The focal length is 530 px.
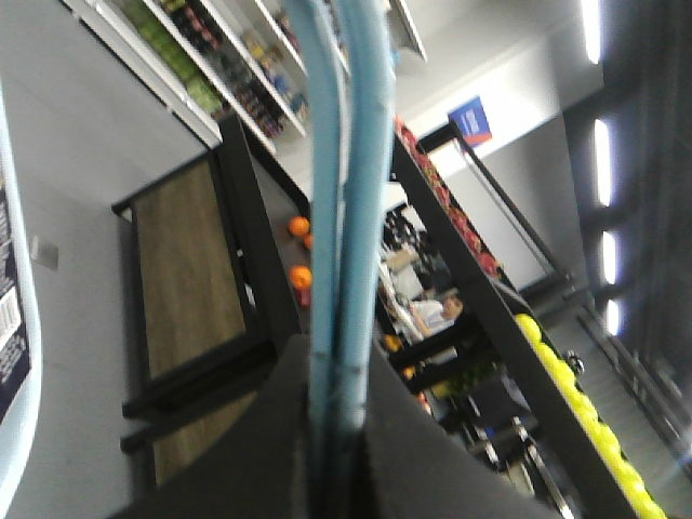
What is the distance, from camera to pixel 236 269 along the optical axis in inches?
66.63

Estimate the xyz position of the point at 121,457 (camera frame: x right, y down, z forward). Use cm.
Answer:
(-60.9, 64.2, 154.9)

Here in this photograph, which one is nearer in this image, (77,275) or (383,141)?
(383,141)

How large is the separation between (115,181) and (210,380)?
3.744 ft

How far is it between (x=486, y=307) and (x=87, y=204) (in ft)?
5.124

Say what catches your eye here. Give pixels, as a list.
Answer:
- box [9,323]

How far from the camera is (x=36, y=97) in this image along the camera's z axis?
2.127 m

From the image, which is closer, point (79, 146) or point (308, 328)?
point (308, 328)

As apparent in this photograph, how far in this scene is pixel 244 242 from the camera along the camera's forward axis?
167.5 centimetres

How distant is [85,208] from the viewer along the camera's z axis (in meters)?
2.016

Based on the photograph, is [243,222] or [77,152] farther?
[77,152]

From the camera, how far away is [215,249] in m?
1.769

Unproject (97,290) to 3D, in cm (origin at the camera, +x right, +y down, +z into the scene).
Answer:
(-80.4, 18.8, 183.5)

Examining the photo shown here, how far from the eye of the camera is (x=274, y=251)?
154.4 centimetres

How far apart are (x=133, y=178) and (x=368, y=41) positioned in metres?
2.597

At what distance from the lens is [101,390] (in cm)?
161.1

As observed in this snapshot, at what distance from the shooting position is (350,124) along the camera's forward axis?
0.073 meters

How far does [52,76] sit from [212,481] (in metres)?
2.711
